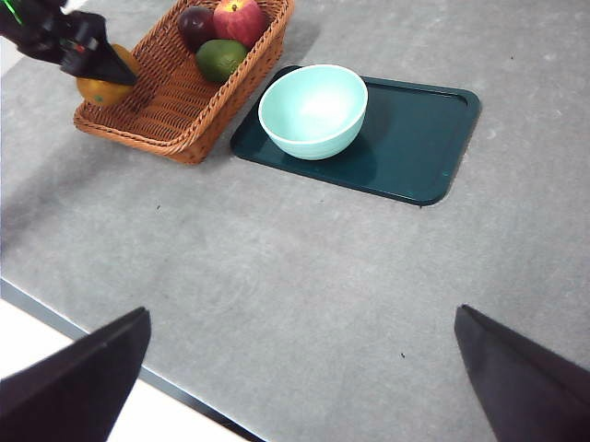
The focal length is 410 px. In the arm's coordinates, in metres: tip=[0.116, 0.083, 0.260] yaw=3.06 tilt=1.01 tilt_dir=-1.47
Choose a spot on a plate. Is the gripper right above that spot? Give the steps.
Plate: pixel (415, 138)
Spot straight below the gripper: (390, 441)
Error right in the picture ≈ 0.064 m
Error up in the picture ≈ 0.299 m
Picture right, in the arm's axes = (cos(yaw), sin(yaw)) = (cos(3.06), sin(3.06)) = (-0.997, 0.082)
Picture up, in the arm's axes = (-sin(yaw), cos(yaw)) = (-0.082, -0.997)
Move = error right * picture right + error up * picture up = 0.064 * (-0.997, 0.082) + 0.299 * (-0.082, -0.997) = (-0.088, -0.293) m
New position = tip + move = (0.116, 0.083) + (-0.088, -0.293) = (0.028, -0.210) m
Distance to move = sqrt((-0.088)^2 + (-0.293)^2) = 0.306 m
Lined up (within 0.02 m)? 0.306 >= 0.02, so no
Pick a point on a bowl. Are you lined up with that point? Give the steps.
Bowl: pixel (313, 110)
Spot straight below the gripper: (390, 441)
Error right in the picture ≈ -0.047 m
Error up in the picture ≈ 0.351 m
Picture right, in the arm's axes = (cos(yaw), sin(yaw)) = (cos(3.06), sin(3.06)) = (-0.997, 0.082)
Picture up, in the arm's axes = (-sin(yaw), cos(yaw)) = (-0.082, -0.997)
Move = error right * picture right + error up * picture up = -0.047 * (-0.997, 0.082) + 0.351 * (-0.082, -0.997) = (0.018, -0.354) m
New position = tip + move = (0.116, 0.083) + (0.018, -0.354) = (0.134, -0.271) m
Distance to move = sqrt(0.018^2 + (-0.354)^2) = 0.354 m
Lined up (within 0.02 m)? 0.354 >= 0.02, so no
